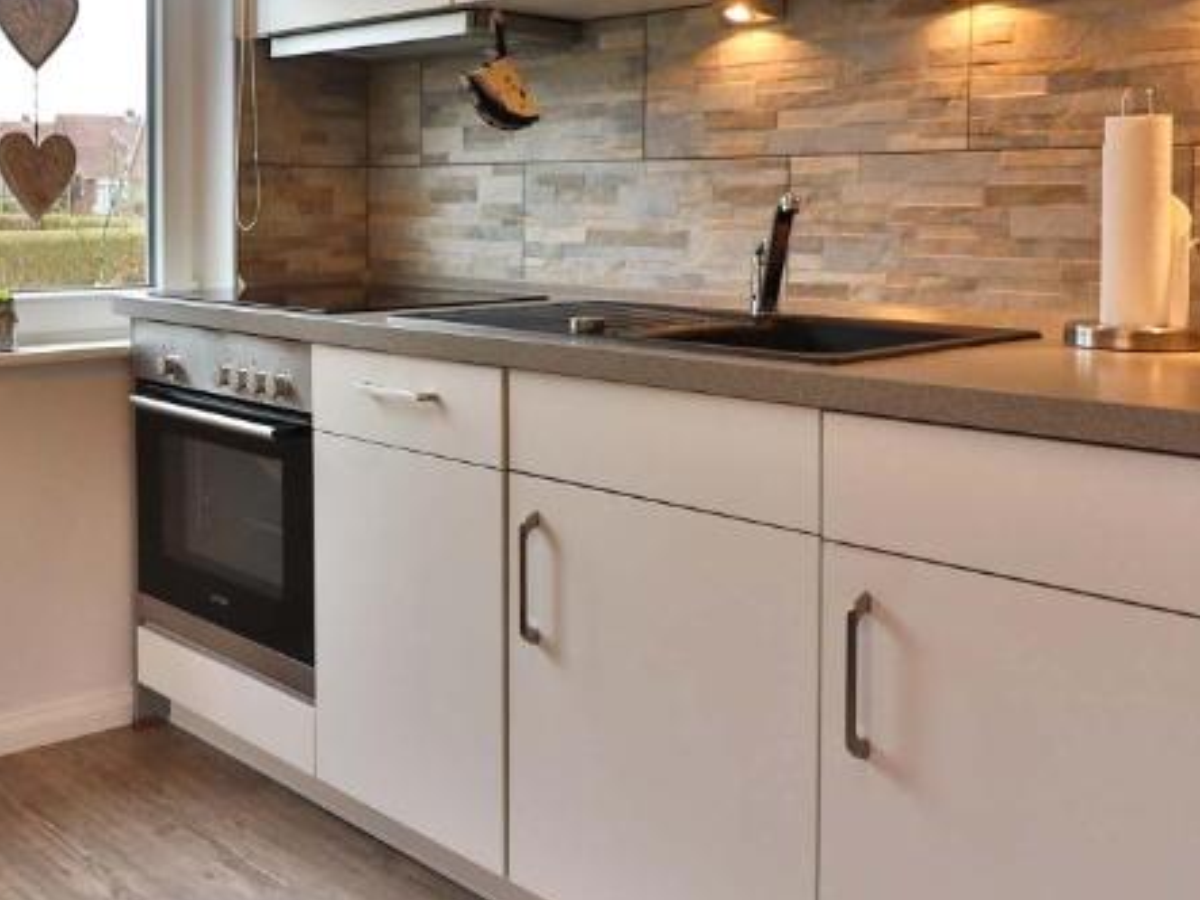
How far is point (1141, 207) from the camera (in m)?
1.767
